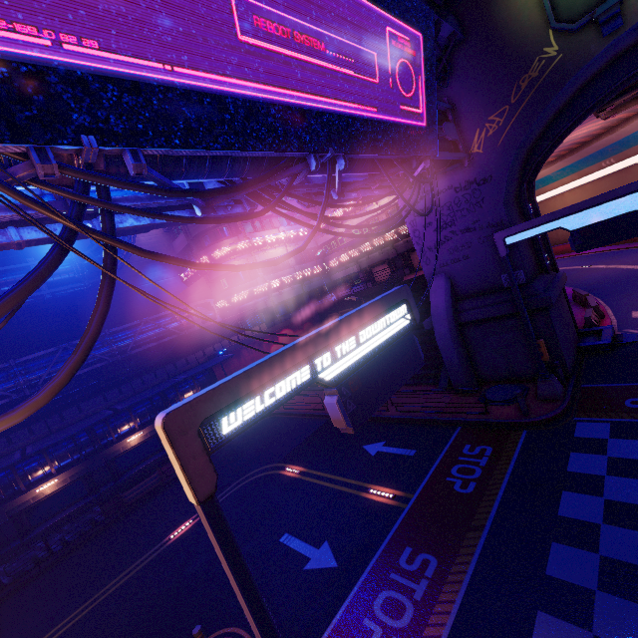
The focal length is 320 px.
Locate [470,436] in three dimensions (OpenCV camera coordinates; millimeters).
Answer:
(6310, 4894, 13328)

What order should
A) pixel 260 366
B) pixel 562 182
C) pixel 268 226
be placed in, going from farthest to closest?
pixel 562 182 > pixel 268 226 > pixel 260 366

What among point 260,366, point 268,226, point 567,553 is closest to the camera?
point 260,366

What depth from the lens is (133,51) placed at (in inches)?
175

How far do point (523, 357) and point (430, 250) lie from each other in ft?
22.7

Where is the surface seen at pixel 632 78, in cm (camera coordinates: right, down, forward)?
(1329, -1021, 1352)

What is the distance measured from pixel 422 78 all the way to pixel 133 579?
21.4 meters

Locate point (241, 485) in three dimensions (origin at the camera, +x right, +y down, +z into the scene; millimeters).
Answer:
(-4042, 8735, 16688)

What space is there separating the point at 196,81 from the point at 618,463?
1414 cm

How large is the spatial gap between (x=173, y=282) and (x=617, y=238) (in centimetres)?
3665

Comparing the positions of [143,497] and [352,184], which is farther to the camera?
[143,497]

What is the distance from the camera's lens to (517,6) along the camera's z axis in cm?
1177

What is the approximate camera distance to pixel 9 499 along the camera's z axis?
18.9m

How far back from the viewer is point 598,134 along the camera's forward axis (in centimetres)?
2980

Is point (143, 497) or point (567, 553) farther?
point (143, 497)

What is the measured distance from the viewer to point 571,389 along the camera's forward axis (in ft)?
43.9

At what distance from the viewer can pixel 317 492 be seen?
1363 cm

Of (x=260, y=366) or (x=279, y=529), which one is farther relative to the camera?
(x=279, y=529)

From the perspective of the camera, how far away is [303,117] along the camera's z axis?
269 inches

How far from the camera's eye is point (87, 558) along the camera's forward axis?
1571 centimetres

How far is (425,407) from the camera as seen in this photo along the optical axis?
52.9 ft

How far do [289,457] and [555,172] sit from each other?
44.2 m

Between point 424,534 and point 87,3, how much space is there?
1337 cm
